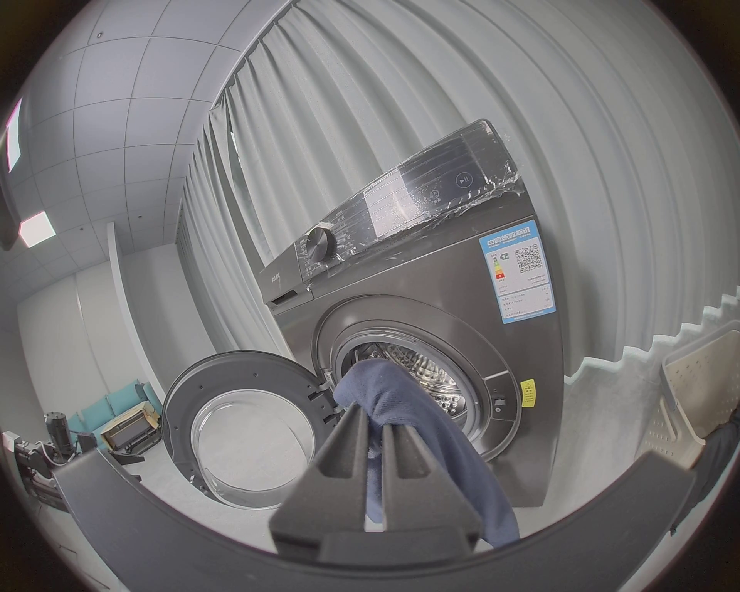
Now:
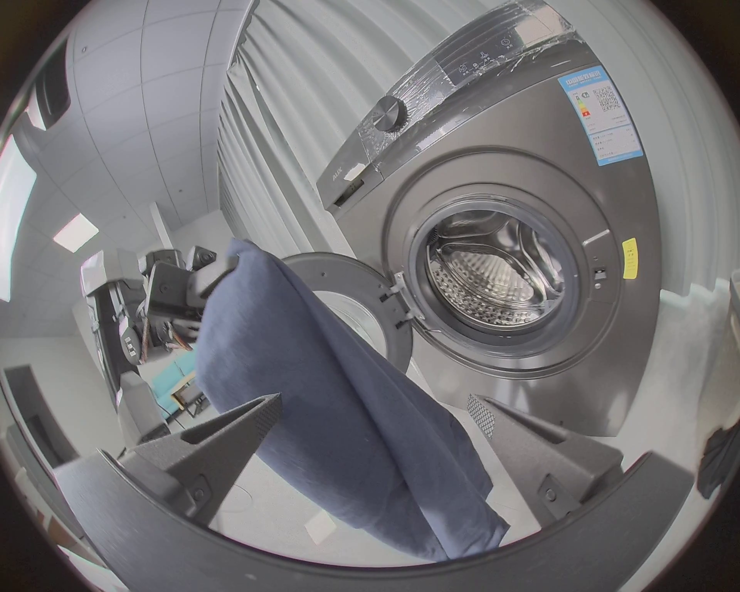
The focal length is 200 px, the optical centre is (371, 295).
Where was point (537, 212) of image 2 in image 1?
[442, 353]
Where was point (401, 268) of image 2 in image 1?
[330, 369]
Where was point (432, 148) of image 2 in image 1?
[352, 286]
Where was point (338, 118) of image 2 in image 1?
[297, 191]
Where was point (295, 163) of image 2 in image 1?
[252, 223]
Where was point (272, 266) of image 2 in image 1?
moved
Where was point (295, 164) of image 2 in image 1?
[252, 224]
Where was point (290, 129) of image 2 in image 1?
[253, 189]
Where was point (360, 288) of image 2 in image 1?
[289, 387]
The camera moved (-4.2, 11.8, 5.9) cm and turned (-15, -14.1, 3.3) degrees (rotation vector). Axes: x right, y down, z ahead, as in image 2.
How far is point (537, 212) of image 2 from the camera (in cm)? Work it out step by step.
Match in image 1: (442, 353)
Lens distortion: too large to triangulate
Estimated depth ≈ 21.0 cm
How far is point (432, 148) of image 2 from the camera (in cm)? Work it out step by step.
Match in image 1: (352, 286)
Lens distortion: too large to triangulate
Estimated depth ≈ 25.0 cm
